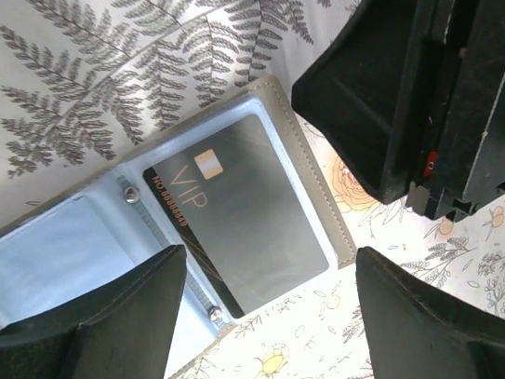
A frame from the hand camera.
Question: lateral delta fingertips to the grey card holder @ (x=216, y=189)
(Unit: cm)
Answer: left 2.5

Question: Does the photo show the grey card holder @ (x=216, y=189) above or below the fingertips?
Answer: above

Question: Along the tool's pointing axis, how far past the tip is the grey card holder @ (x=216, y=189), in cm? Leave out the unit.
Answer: 3.7

